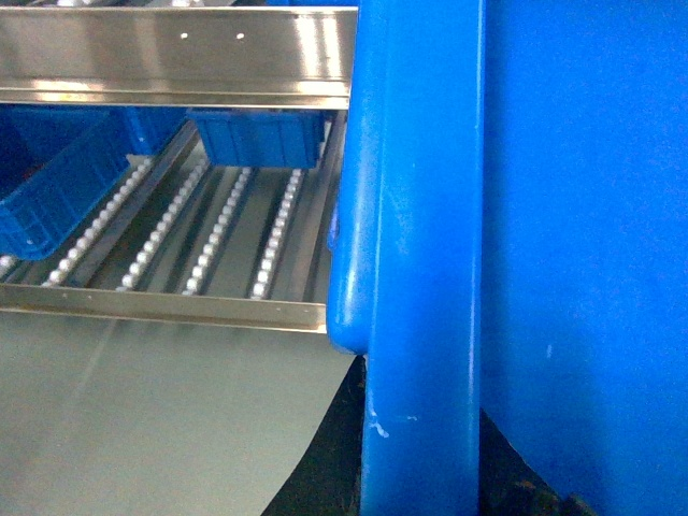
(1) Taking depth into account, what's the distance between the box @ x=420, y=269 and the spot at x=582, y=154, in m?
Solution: 0.204
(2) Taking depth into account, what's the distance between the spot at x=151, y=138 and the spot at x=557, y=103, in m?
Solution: 1.236
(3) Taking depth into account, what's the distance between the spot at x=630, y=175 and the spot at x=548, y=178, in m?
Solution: 0.046
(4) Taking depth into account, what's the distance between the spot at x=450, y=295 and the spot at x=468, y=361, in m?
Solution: 0.010
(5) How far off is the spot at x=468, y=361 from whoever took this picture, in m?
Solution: 0.064
